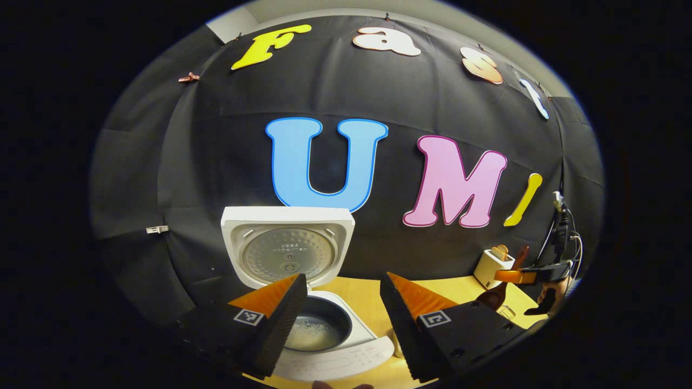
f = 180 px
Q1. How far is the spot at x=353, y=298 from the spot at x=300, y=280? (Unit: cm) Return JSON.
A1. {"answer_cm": 52.7}

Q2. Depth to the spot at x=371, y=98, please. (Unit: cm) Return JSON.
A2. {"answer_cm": 39.4}

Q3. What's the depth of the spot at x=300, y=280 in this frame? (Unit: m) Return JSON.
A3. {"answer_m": 0.130}

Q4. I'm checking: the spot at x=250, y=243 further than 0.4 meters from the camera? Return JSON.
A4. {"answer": false}

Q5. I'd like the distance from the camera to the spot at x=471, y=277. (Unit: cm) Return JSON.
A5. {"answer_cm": 58.1}

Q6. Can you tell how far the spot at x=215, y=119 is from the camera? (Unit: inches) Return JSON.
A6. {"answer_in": 16.1}

